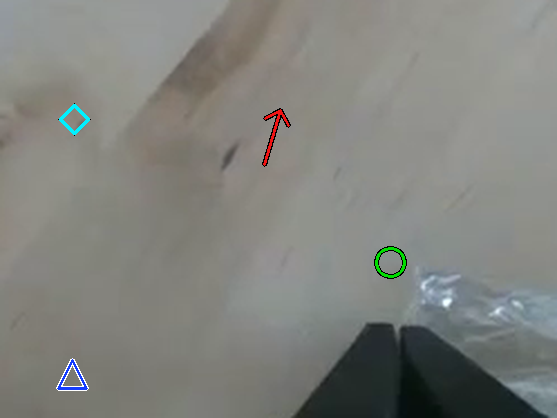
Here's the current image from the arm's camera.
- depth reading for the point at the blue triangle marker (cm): 9
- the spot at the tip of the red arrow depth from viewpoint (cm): 10
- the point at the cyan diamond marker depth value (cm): 10
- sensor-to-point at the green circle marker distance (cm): 9
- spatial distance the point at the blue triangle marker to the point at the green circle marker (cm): 4
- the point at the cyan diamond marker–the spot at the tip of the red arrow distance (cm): 3
